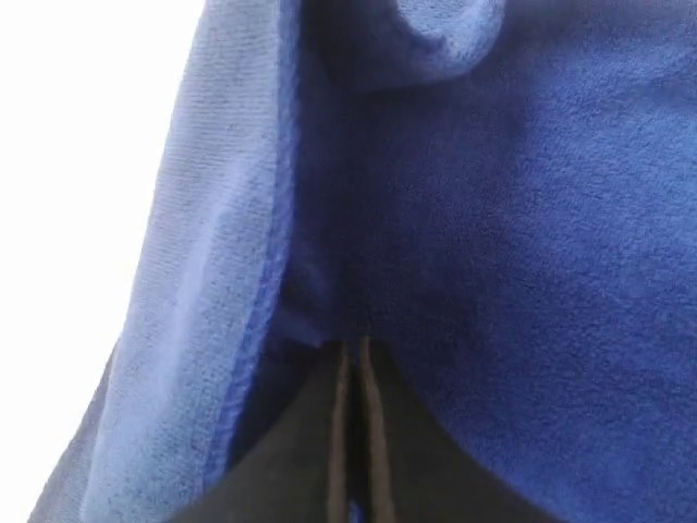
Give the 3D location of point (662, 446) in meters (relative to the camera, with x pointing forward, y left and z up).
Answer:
(0.126, -0.073, -0.049)

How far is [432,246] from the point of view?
15.9cm

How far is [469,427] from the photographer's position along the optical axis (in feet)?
0.461

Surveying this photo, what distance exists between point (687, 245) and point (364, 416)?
9.9cm

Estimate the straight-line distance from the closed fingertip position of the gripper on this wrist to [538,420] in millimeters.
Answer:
52

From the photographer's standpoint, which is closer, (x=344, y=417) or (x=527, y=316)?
(x=344, y=417)

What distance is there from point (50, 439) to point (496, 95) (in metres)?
0.189

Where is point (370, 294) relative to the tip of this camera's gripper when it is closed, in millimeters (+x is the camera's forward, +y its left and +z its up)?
(39, -6, 15)

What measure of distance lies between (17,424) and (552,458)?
18.2 cm

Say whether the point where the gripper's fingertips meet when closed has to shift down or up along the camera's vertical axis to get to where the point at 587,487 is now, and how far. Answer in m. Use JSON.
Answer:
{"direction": "down", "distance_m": 0.027}

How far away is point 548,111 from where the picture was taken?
0.161m

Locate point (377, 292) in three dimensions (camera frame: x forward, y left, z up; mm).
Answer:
(159, -9, -16)

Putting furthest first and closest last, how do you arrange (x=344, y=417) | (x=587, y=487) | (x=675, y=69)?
(x=675, y=69)
(x=587, y=487)
(x=344, y=417)

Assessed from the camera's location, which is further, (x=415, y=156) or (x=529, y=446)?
(x=415, y=156)

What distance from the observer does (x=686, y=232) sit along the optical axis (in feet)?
0.456

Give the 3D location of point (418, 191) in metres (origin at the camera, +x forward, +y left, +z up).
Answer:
(0.165, -0.022, 0.014)

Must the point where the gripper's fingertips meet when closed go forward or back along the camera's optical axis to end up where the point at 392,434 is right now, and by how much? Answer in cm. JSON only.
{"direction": "back", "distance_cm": 4.1}

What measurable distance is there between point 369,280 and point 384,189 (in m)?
0.029

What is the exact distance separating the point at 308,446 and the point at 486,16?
138 millimetres

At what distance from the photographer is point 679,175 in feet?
0.473

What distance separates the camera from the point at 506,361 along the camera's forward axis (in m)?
0.143

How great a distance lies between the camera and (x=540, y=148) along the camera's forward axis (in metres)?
0.158

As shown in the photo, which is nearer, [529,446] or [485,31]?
[529,446]

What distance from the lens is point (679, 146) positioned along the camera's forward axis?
147 millimetres

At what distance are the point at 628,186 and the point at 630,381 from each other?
0.170 ft

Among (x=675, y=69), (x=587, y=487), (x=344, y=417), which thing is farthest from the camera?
(x=675, y=69)

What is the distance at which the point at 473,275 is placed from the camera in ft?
0.502
